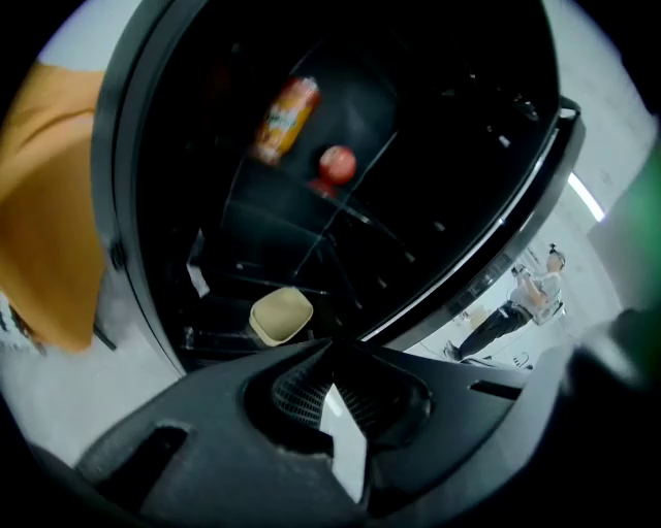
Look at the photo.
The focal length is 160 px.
<question>Let me know the depth of the red apple @ column 338, row 163. [mm] Use a full sentence.</question>
<answer>From the viewpoint of this photo, the red apple @ column 338, row 163 is 279 millimeters away.</answer>
<question>Distance of the container @ column 281, row 316 from the lens in mm? Use a full sentence.</question>
<answer>The camera is separated from the container @ column 281, row 316 by 401 millimeters.</answer>
<question>So how far away from us is the spot at pixel column 241, row 229 in this picture in mm? Use a full sentence.</question>
<answer>The estimated depth of the spot at pixel column 241, row 229 from the camera is 369 millimeters.</answer>
<question>Let me know whether the spot at pixel column 417, row 300 is farther from the camera than 100 millimeters.</question>
<answer>Yes.</answer>
